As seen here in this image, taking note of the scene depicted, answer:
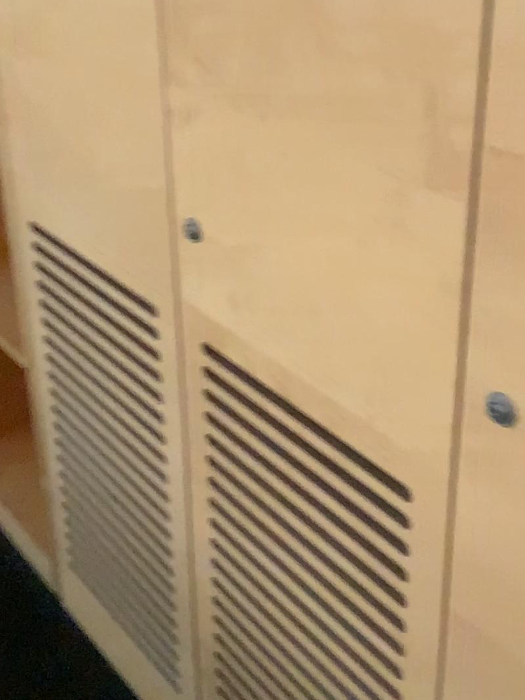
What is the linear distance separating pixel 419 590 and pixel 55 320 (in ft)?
3.08

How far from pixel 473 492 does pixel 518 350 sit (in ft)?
0.58

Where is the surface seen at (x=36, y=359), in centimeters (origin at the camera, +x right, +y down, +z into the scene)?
(-42, 2, 200)

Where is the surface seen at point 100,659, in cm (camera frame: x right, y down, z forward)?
(-31, 59, 210)

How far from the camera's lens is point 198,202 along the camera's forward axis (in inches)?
51.2

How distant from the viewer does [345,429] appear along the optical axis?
1155 millimetres

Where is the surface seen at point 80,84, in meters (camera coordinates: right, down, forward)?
(-0.26, -0.38, 1.50)

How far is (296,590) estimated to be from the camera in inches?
56.5

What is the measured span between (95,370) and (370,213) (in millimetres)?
888

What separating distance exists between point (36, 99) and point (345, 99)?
2.66 feet

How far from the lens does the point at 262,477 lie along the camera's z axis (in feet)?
4.66

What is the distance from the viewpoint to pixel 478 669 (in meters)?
1.12

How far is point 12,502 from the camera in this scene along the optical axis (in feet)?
8.15

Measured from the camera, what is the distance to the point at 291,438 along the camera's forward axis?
132 centimetres

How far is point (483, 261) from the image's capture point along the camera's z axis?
2.99ft

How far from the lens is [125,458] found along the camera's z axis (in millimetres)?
1813

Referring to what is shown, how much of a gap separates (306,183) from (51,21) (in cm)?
64
